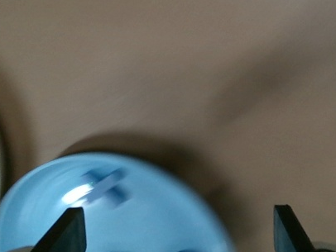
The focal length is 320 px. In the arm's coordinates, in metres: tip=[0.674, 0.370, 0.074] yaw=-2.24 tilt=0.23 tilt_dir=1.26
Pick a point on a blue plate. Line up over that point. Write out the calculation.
Blue plate: at (27, 224)
Spot straight below the gripper: (207, 153)
Gap right in the picture ≈ -0.148 m
Gap up in the picture ≈ -0.065 m
Picture right, in the arm's axes = (cos(yaw), sin(yaw)) = (cos(-2.24), sin(-2.24)) = (-0.620, -0.784)
Picture up, in the arm's axes = (-sin(yaw), cos(yaw)) = (0.784, -0.620)
Move = gap right × picture right + gap up × picture up = -0.148 × (-0.620, -0.784) + (-0.065) × (0.784, -0.620) = (0.041, 0.156) m
New position = tip + move = (0.674, 0.370) + (0.041, 0.156) = (0.715, 0.526) m
Length of the move = √(0.041² + 0.156²) = 0.161 m
Lined up to begin with (within 0.02 m)? 0.161 ≥ 0.02, so no
